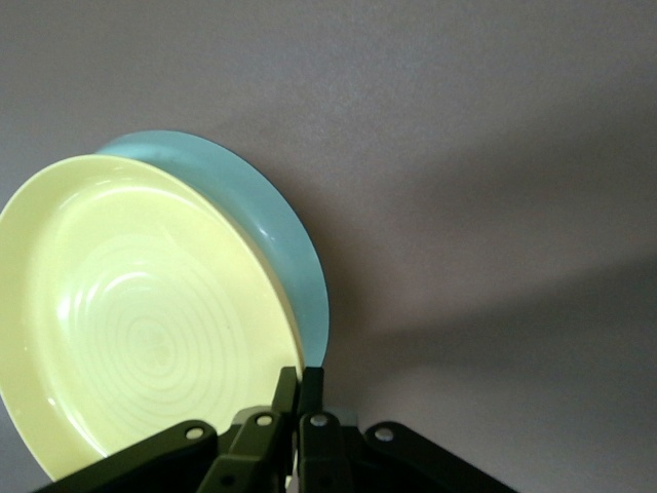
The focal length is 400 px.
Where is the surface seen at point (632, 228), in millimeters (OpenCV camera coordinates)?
(112, -7, 146)

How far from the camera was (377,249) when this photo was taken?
0.180m

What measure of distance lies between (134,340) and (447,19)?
7.92 inches

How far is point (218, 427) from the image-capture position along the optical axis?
19.0cm

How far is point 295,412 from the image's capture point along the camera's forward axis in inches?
5.03

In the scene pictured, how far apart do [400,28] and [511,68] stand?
45 mm

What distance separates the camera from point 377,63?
0.524ft

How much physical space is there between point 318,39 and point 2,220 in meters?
0.165

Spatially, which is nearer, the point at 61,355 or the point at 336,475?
the point at 336,475

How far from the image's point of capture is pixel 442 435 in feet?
0.638

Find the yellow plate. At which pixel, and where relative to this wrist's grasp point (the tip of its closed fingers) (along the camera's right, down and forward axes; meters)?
(144,329), offset (-0.082, -0.020, 0.032)

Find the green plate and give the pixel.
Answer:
(270, 227)

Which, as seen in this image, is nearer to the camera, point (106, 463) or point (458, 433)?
point (106, 463)

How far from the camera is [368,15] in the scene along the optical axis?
0.512 ft

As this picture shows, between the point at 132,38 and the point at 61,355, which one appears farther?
the point at 61,355

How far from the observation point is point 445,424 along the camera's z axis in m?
0.193

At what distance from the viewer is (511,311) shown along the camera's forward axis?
0.553ft

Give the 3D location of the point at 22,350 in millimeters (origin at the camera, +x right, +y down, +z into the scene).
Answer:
(-164, 55, 209)

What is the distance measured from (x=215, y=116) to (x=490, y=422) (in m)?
0.195
